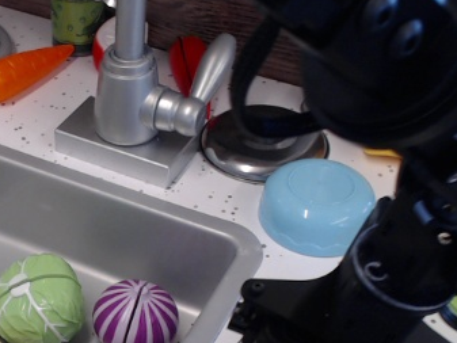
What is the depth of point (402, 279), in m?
0.293
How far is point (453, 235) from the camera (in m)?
0.270
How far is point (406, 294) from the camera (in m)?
0.294
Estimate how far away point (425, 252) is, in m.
0.279
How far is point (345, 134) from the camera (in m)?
0.199
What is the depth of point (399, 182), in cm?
29.4
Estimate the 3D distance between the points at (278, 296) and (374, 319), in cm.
4.3
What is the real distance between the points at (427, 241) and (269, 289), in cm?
8.3
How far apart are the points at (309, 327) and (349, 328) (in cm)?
1.7
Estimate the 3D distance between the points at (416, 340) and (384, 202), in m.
0.061
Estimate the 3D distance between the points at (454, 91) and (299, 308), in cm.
16.8
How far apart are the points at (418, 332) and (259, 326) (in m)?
0.065
